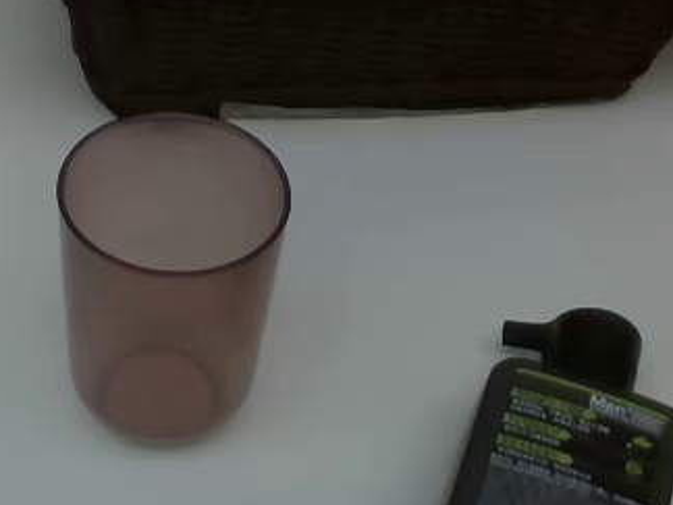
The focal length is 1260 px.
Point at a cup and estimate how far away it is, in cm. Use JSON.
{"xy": [173, 202], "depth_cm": 41.3}
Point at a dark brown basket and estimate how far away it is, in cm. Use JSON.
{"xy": [418, 1], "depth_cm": 47.5}
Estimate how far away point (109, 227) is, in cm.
40.6
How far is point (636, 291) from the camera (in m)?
0.488
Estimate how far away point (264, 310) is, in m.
0.401
